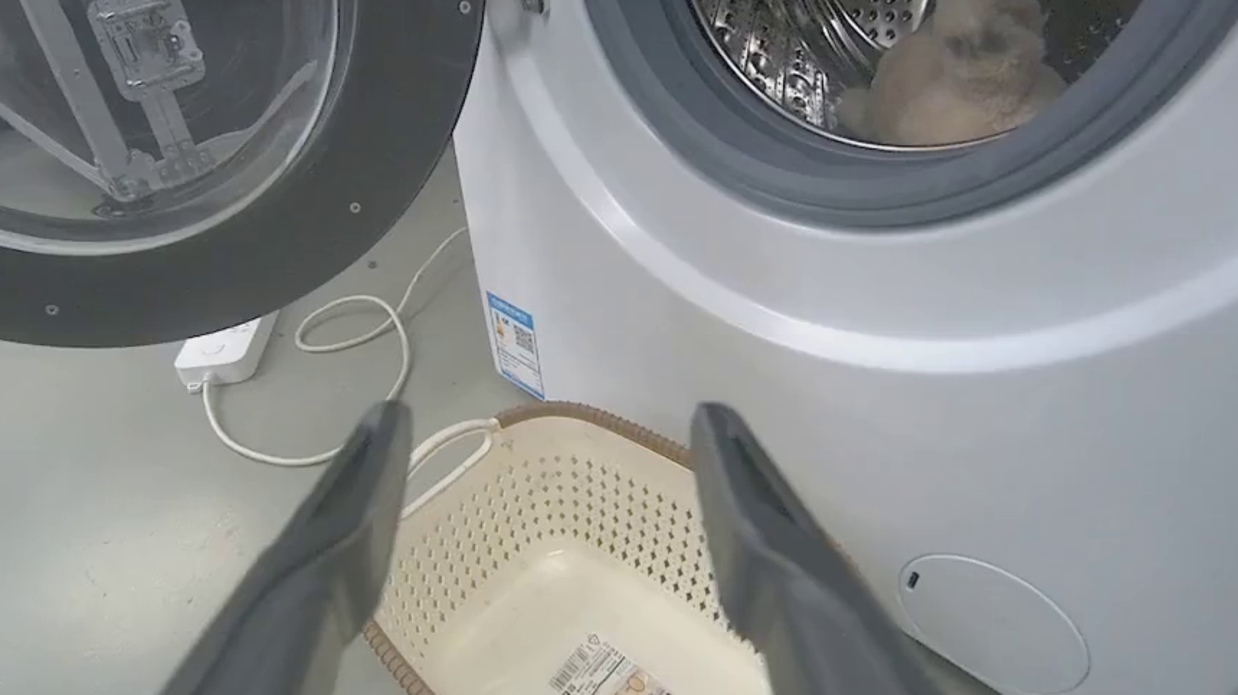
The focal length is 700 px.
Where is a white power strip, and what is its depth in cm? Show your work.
Location: (218, 361)
Edges: (178, 371), (266, 344)
Span in the image = √((266 - 178)² + (371 - 344)²) = 92 px
True span ≈ 10.9 cm
Depth = focal length × true span / span in the image = 700 × 10.9 / 92 = 82.9 cm
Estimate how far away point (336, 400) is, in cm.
82.7
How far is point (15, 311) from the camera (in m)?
0.441
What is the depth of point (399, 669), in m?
0.407
